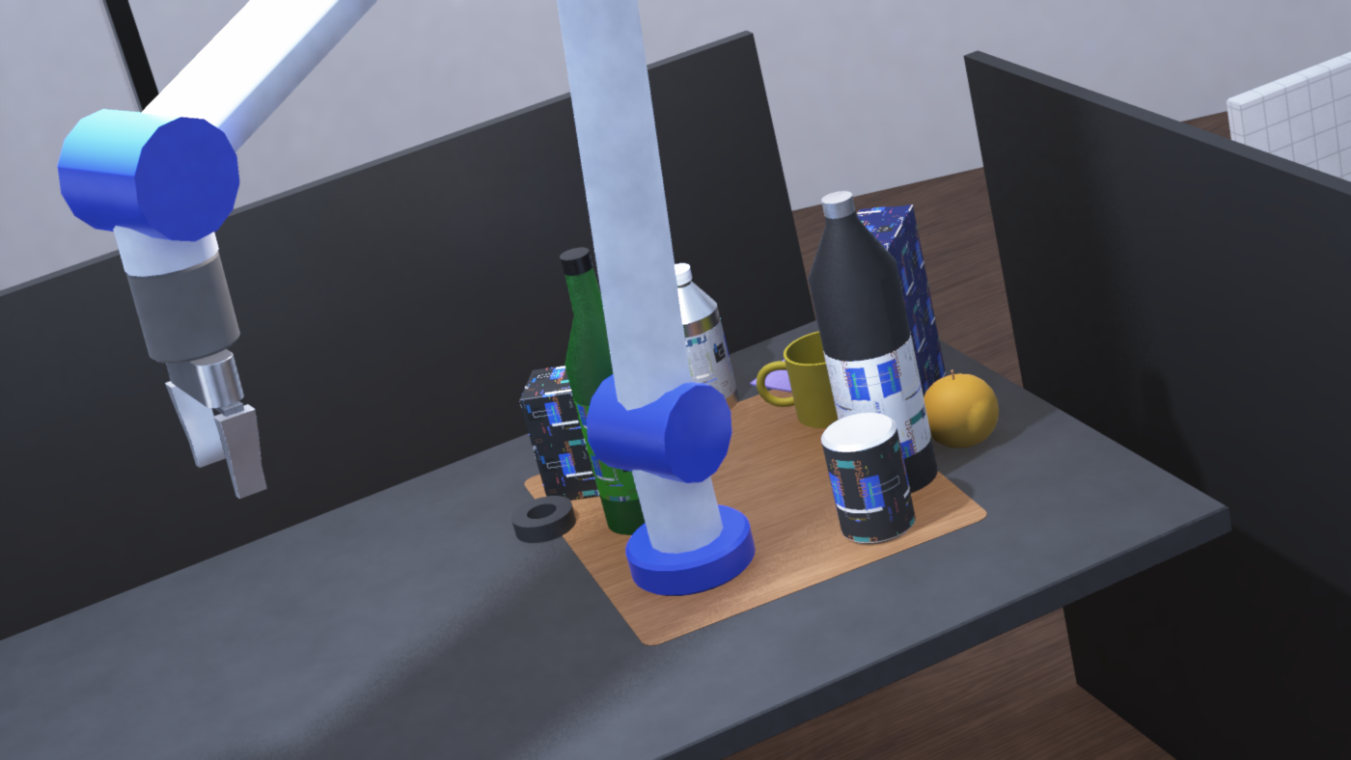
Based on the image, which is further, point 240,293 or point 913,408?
point 240,293

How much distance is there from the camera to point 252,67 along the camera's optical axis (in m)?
1.820

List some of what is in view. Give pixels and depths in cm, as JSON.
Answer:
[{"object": "can", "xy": [868, 478], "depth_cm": 224.1}, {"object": "box", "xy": [557, 435], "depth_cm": 247.4}]

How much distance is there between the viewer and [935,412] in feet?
7.824

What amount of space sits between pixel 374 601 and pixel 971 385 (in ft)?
2.130

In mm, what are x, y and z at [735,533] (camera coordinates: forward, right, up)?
(2284, 59, -150)

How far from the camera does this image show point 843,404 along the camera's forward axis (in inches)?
91.65

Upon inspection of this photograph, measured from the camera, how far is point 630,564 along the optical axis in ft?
7.526

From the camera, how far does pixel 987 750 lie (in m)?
3.049

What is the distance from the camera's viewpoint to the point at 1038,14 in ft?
15.834

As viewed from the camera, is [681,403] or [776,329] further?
[776,329]

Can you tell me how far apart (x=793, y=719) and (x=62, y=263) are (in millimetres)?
3240

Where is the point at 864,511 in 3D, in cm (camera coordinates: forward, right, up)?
(225.7, 18.2, -12.7)

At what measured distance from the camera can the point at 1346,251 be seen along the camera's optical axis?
7.210ft

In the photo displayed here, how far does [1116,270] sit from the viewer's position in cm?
262.3

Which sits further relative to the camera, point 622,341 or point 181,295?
point 622,341

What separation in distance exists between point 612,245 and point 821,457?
1.389ft

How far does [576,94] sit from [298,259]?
2.346 feet
